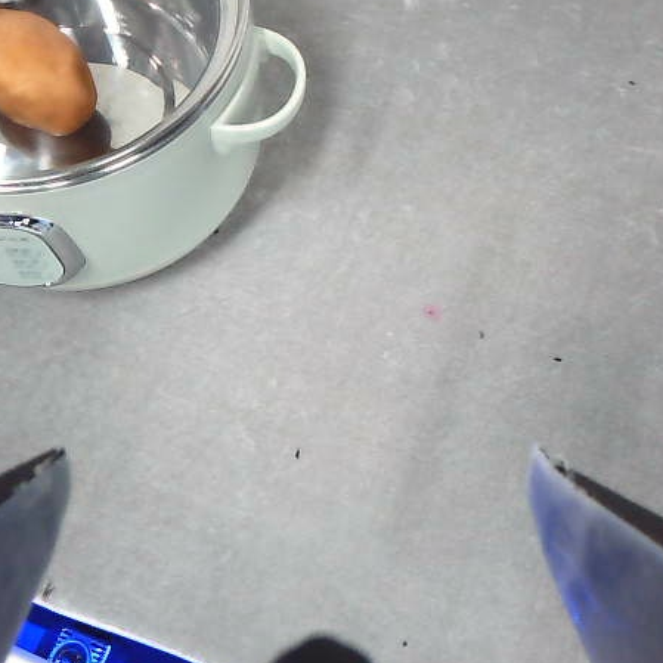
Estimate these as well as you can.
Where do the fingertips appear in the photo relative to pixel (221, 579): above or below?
above

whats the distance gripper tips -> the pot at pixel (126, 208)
approx. 259 millimeters

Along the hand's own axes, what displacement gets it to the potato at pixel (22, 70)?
161 millimeters left / 77 millimeters up / 289 millimeters forward

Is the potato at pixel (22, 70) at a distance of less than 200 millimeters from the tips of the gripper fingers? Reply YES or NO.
NO

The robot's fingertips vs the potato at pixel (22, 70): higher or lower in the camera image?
lower

